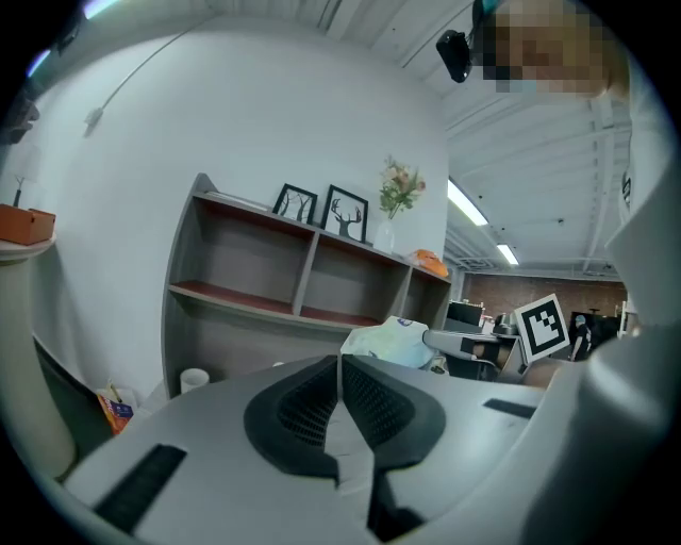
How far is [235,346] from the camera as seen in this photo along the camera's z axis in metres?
0.42

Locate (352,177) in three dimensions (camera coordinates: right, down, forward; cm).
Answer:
(4.0, -36.6, 55.5)

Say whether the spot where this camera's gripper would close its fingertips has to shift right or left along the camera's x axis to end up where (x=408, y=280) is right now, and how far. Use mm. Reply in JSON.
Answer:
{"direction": "right", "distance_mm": 202}

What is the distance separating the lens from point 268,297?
1.487 feet

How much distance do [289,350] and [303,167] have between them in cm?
61.9

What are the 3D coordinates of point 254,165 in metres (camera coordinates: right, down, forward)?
(-0.283, -0.351, 0.426)

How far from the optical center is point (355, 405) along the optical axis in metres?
0.09

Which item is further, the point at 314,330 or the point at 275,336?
the point at 314,330

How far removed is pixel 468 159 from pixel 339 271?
92.01 inches

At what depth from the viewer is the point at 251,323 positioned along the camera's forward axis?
43.4 cm

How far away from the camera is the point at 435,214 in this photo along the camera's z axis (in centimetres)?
73.1

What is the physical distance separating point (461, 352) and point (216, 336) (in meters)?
0.59

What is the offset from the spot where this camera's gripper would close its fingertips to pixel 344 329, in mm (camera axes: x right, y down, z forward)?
(-1, 139, 422)

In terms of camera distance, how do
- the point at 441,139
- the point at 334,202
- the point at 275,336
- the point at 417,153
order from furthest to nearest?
the point at 441,139 → the point at 417,153 → the point at 334,202 → the point at 275,336

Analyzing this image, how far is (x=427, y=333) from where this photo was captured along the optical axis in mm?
218

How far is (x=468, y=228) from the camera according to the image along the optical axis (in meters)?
2.79

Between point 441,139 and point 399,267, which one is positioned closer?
point 399,267

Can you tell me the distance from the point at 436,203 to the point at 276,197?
77.3 centimetres

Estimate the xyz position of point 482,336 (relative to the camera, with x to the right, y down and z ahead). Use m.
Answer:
(0.179, 0.081, 0.158)

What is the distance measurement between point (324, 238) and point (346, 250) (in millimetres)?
107

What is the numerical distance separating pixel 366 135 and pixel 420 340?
0.80m

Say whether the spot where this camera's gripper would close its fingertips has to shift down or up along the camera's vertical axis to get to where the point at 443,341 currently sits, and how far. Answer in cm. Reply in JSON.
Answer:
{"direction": "down", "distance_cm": 4.1}

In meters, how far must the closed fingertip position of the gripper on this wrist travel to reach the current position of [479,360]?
0.18

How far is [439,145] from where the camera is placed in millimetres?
787

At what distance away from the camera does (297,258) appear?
1.581 feet

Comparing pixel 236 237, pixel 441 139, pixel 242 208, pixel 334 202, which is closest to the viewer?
pixel 242 208
